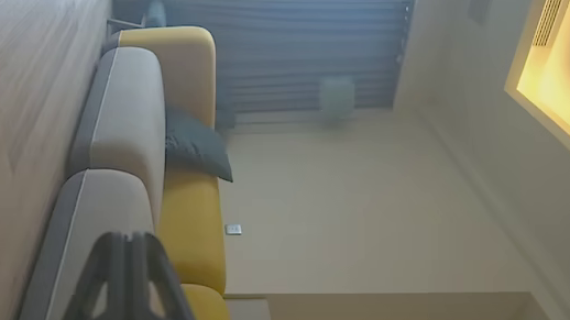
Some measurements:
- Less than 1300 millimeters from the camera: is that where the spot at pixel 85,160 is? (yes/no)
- no
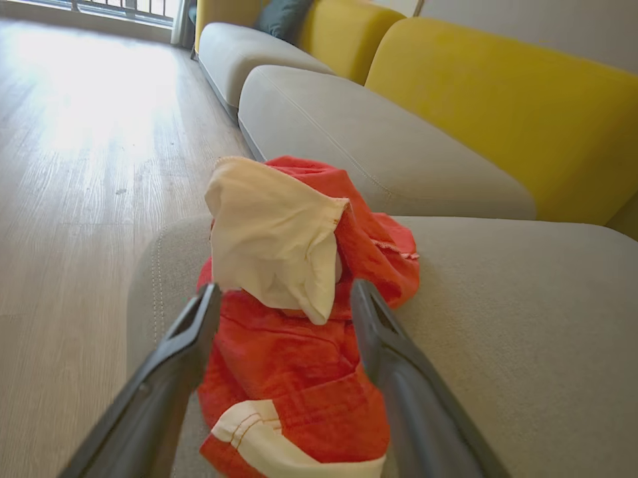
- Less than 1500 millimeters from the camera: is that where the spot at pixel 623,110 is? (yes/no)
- yes
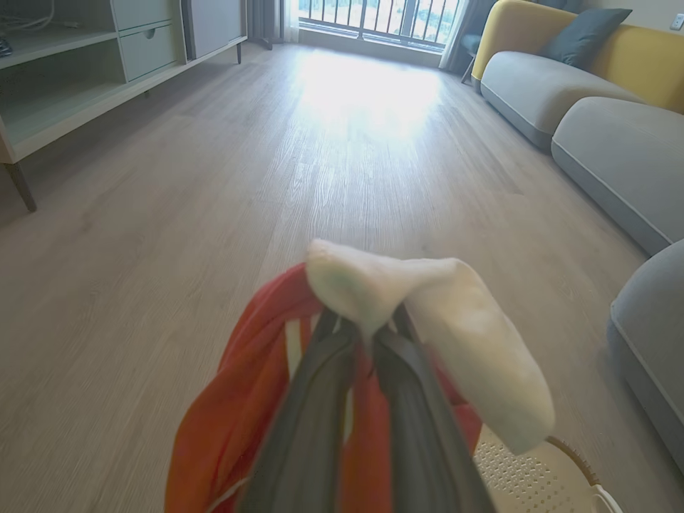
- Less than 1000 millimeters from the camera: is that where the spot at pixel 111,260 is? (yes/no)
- yes
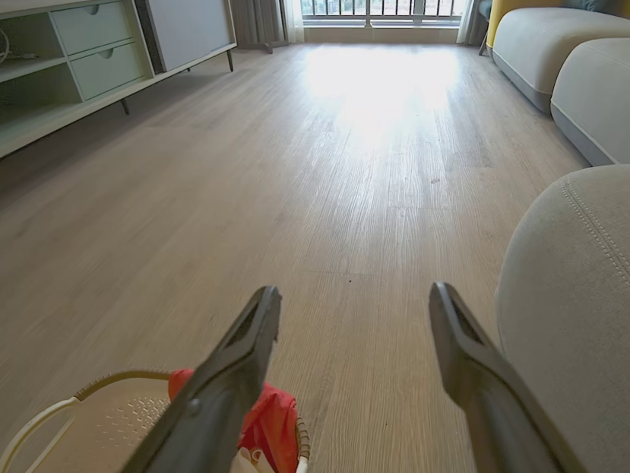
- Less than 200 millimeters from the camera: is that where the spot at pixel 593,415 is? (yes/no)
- no
